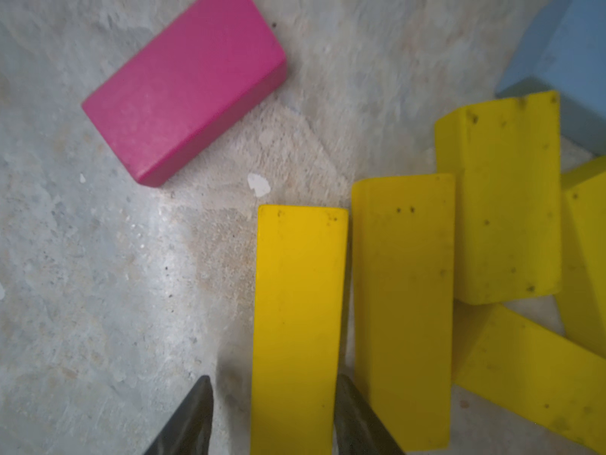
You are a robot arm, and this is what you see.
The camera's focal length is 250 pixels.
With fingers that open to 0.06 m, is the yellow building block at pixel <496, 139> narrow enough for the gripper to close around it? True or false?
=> True.
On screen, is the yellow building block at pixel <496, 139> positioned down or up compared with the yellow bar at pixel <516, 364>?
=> up
